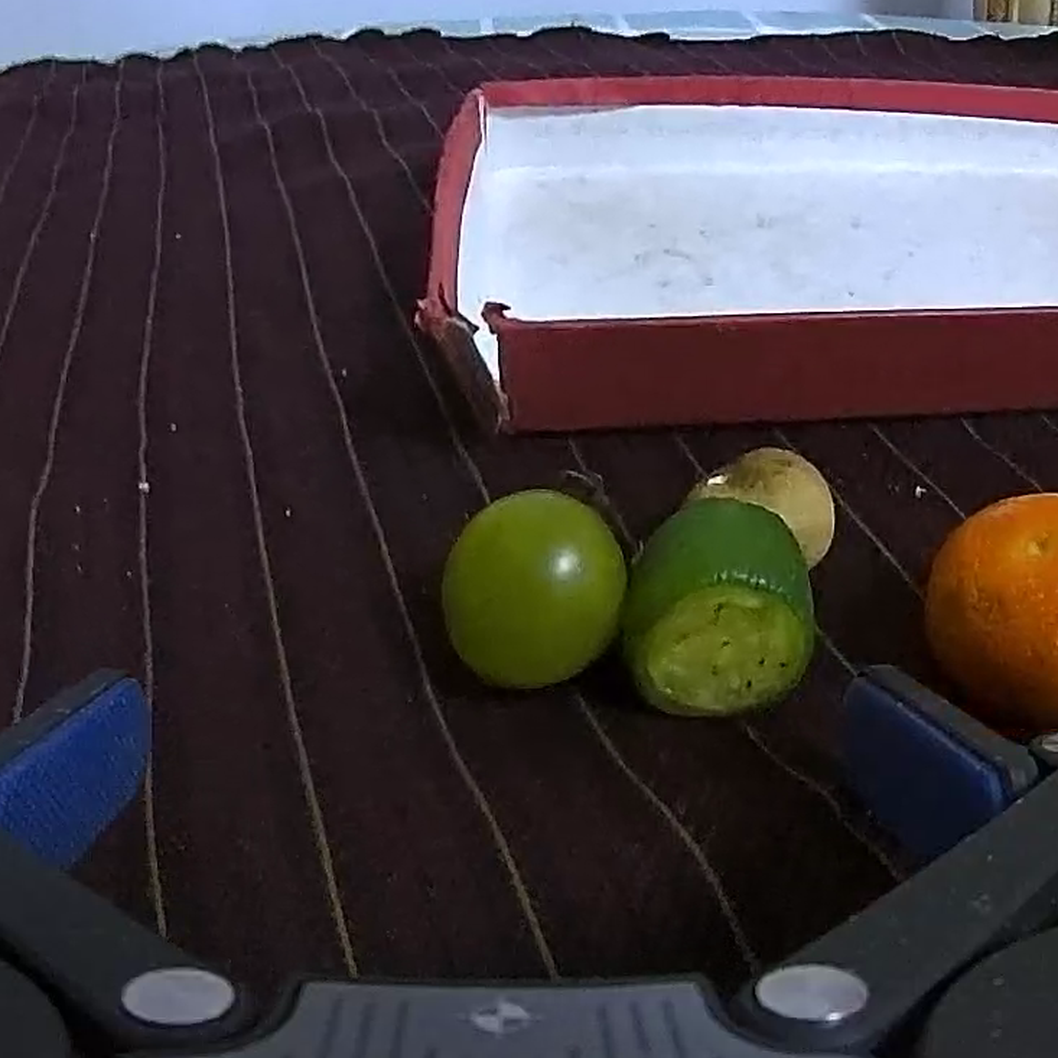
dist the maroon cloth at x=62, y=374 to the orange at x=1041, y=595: 25.1 centimetres.
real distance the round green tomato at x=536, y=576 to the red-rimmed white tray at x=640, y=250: 18.8 centimetres.
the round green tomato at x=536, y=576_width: 3.0 centimetres.
